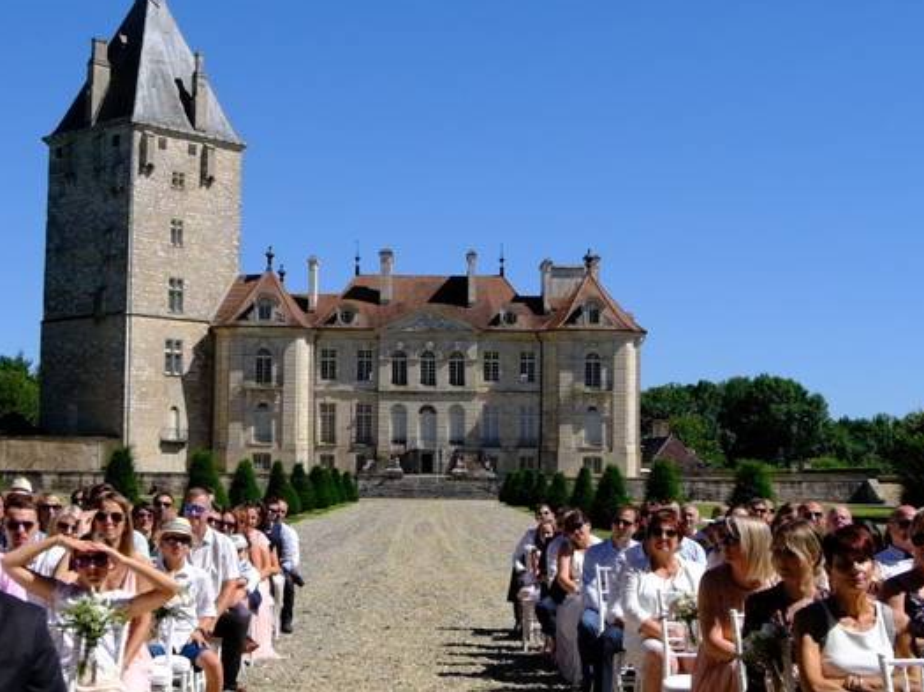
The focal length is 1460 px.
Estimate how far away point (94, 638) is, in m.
6.105
